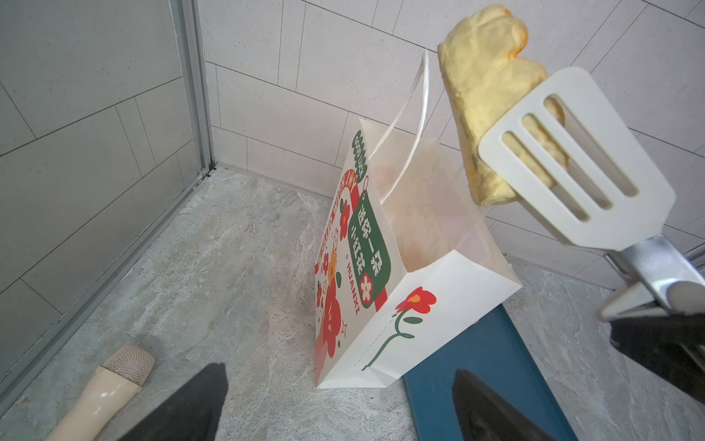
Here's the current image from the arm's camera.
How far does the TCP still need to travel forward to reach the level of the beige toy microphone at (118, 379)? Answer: 12.1 centimeters
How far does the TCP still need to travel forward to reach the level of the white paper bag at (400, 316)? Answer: 9.8 centimeters
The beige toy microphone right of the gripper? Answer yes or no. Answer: no
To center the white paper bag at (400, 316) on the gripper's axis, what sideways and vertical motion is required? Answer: right 5.3 centimeters, then down 6.6 centimeters
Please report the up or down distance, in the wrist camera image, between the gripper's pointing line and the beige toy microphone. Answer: down 17.1 centimeters
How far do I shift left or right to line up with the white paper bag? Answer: right 5.3 centimeters
